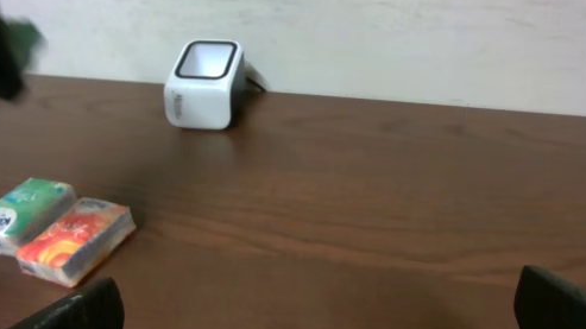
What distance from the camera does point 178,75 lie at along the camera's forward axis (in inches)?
19.57

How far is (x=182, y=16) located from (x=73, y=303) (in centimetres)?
58.0

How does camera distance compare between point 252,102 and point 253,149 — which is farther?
point 252,102

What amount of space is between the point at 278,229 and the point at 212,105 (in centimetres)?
21.3

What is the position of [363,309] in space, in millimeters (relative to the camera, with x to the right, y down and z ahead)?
(51, 105, 275)

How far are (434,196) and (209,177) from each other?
0.24 m

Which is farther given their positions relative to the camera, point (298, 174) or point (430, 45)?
point (430, 45)

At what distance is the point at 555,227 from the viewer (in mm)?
341

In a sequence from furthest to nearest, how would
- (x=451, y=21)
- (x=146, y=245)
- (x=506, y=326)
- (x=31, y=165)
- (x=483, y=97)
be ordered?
(x=483, y=97) > (x=451, y=21) > (x=31, y=165) > (x=146, y=245) > (x=506, y=326)

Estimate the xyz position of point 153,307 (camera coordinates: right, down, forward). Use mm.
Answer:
(-100, 103, 282)

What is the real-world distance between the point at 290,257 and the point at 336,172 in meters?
0.13

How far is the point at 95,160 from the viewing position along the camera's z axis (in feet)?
1.49

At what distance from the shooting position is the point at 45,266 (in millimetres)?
290

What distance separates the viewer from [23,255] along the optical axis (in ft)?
0.98

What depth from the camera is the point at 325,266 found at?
0.31 metres

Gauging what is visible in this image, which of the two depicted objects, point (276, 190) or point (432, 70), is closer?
point (276, 190)

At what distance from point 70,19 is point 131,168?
348mm

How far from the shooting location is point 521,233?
13.23 inches

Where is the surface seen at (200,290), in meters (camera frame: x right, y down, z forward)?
(-0.070, 0.096, 0.294)

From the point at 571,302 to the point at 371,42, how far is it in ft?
1.70

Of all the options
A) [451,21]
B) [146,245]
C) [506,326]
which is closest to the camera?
[506,326]

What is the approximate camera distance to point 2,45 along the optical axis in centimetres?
23.0

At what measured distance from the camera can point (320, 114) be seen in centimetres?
54.6
